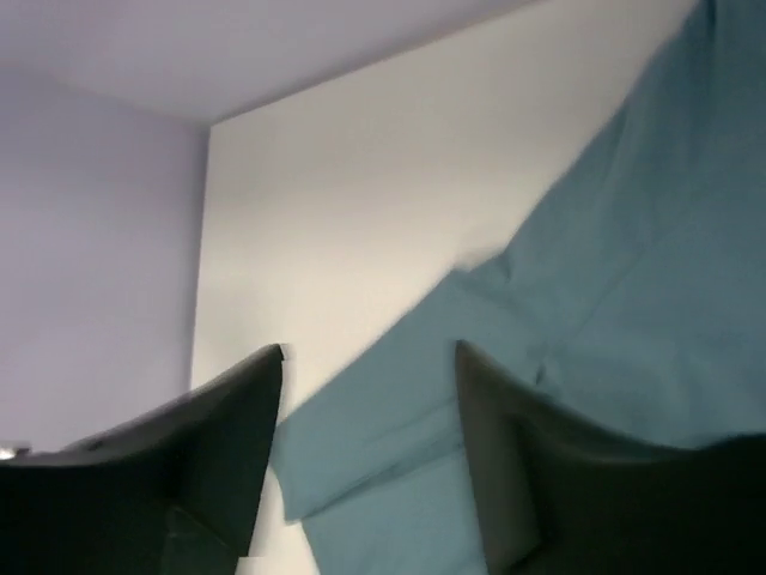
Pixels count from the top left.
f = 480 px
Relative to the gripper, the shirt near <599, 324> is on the right.
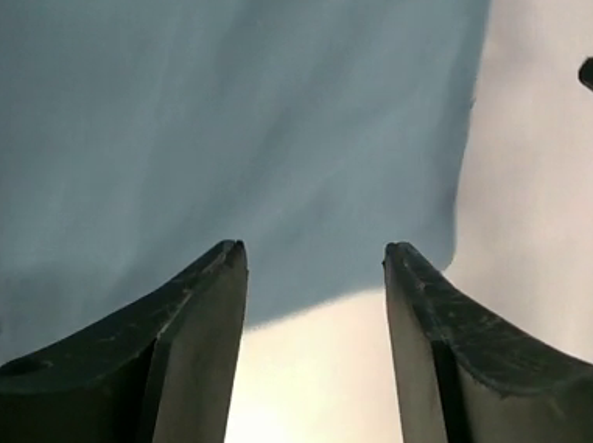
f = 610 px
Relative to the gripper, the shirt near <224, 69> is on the left.
